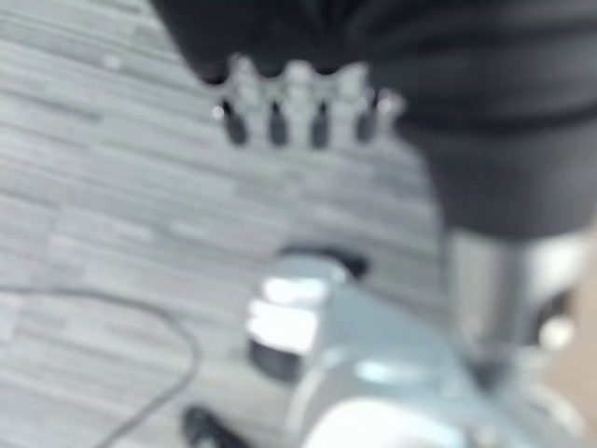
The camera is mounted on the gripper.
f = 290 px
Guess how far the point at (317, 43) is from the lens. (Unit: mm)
140 mm or so.

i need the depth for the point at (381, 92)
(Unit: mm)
I'd say 164 mm.

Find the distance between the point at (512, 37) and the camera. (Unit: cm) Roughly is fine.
11 cm or so.

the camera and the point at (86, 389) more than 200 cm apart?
No

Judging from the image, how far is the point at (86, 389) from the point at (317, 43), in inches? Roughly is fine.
Roughly 31 in.

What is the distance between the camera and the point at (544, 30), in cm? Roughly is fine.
It's about 11 cm away.

